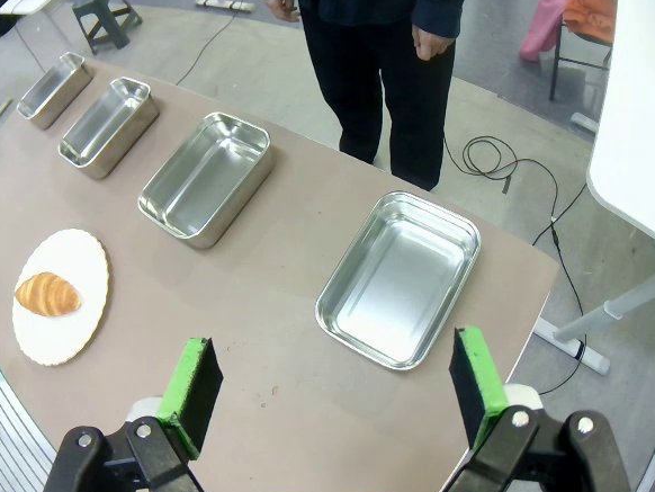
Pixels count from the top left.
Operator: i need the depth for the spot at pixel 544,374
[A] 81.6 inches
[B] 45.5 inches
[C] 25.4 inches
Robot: [B] 45.5 inches
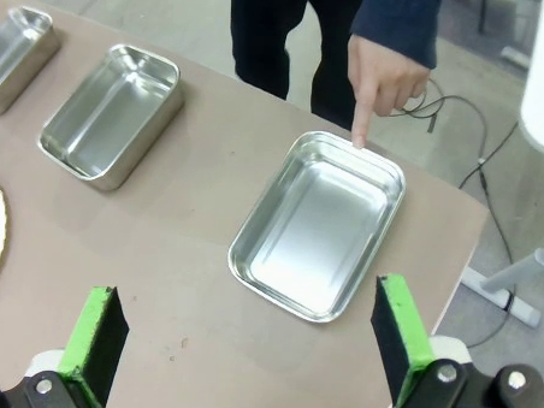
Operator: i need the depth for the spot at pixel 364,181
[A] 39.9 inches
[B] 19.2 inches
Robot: [B] 19.2 inches
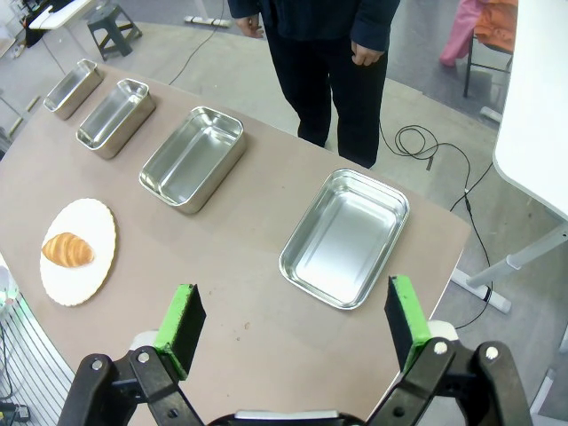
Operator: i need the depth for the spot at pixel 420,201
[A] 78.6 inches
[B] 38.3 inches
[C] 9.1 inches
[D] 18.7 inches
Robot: [D] 18.7 inches
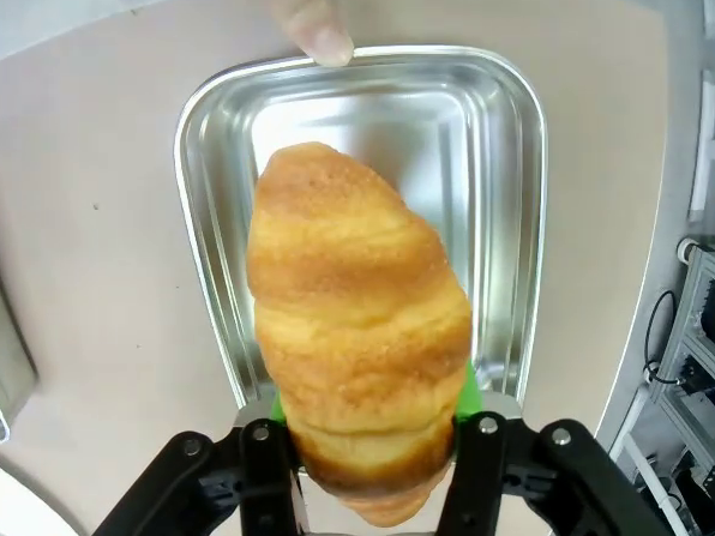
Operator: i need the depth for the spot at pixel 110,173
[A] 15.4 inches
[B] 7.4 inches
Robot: [B] 7.4 inches
